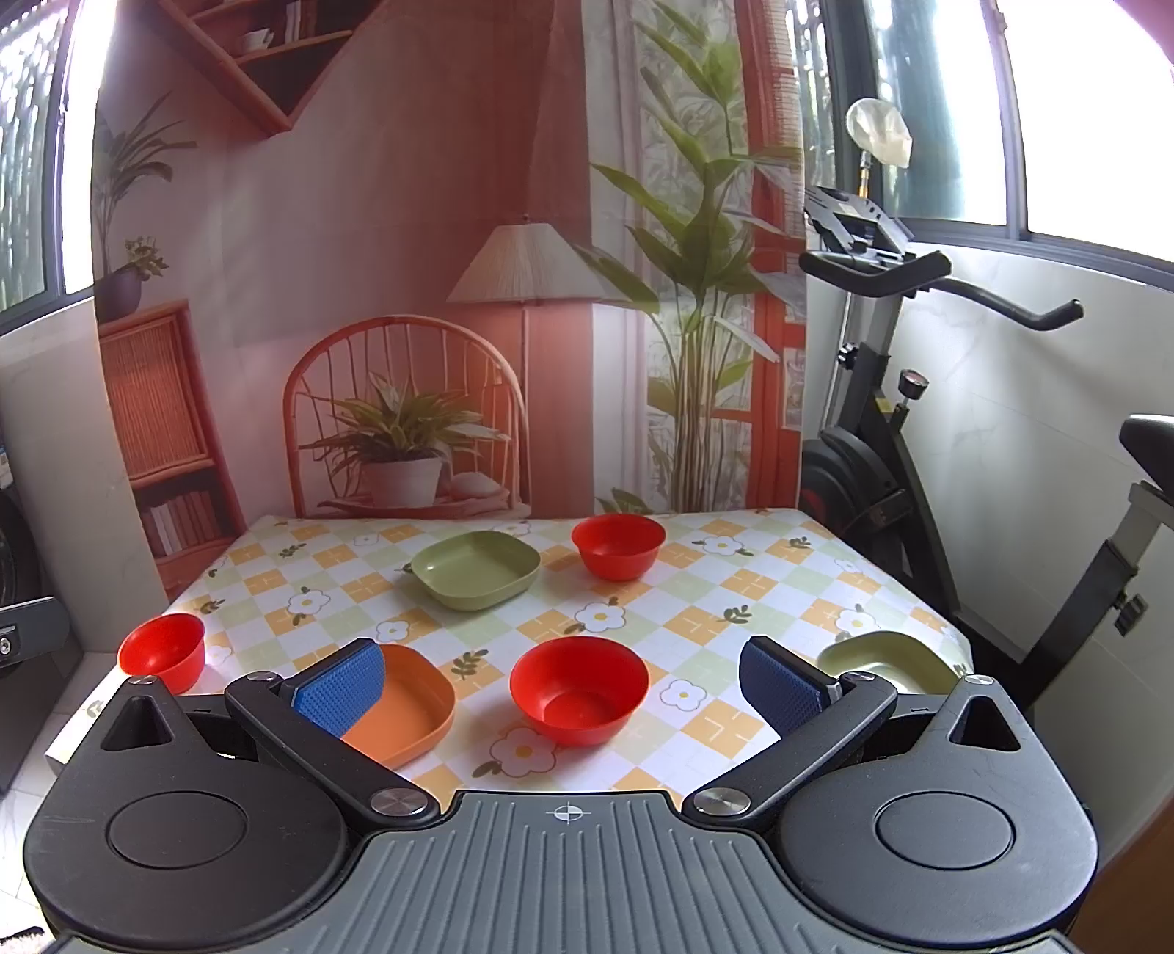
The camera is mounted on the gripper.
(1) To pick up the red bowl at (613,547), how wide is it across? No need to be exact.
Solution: About 0.10 m, judging by the image.
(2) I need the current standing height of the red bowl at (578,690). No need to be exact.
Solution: I'd say 0.04 m.
